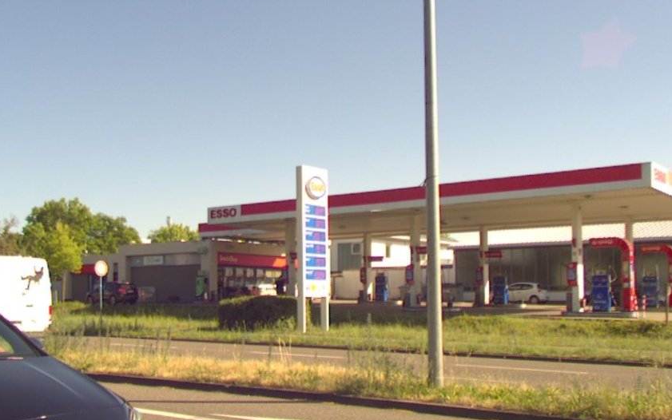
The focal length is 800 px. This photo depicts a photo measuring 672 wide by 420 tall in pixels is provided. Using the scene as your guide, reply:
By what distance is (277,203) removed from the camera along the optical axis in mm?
42827

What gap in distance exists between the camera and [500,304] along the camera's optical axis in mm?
48557

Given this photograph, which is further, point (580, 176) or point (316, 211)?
point (580, 176)

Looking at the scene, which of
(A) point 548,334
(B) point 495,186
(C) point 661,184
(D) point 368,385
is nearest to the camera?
(D) point 368,385

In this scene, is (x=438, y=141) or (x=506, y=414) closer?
(x=506, y=414)

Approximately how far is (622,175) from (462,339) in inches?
431

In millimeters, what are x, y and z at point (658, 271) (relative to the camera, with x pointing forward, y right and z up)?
(44296, 16520, -3255)

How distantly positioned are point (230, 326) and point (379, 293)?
21.4 m

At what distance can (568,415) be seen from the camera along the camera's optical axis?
847cm

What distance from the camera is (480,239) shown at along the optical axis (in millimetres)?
65535

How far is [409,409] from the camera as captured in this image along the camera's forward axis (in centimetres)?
930

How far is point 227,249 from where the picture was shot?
55.4m

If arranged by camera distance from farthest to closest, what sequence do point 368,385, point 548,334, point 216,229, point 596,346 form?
point 216,229 > point 548,334 > point 596,346 > point 368,385

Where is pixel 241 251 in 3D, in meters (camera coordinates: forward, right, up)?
(56.78, -6.82, -2.91)

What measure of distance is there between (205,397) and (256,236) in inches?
1747

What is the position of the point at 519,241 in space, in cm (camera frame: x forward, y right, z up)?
(6153, 1326, -239)

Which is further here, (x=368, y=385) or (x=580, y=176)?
(x=580, y=176)

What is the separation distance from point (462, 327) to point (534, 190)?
6.89 m

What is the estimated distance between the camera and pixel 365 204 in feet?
131

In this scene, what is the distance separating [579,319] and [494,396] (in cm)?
2361

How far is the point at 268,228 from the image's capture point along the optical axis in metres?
47.1

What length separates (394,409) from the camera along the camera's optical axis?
368 inches

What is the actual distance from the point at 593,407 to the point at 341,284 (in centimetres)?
5934
